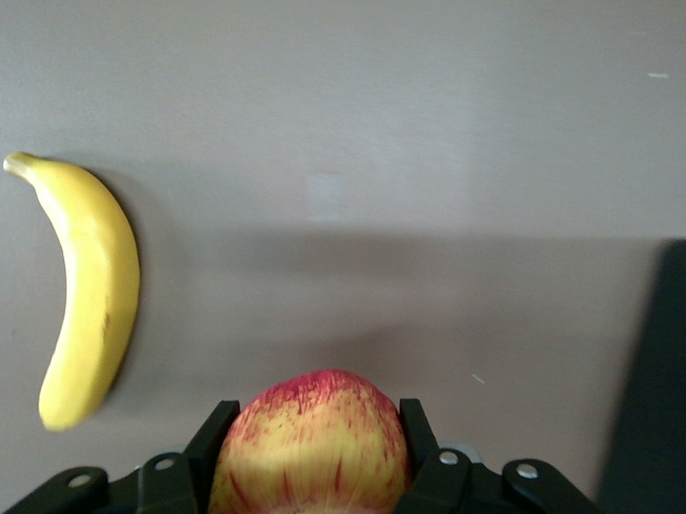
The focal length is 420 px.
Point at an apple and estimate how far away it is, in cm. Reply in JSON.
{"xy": [315, 447], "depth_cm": 11.2}
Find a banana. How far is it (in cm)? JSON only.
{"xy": [91, 225], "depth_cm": 25.8}
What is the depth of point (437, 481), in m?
0.10
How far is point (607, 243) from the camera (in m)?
0.27
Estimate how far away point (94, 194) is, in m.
0.26
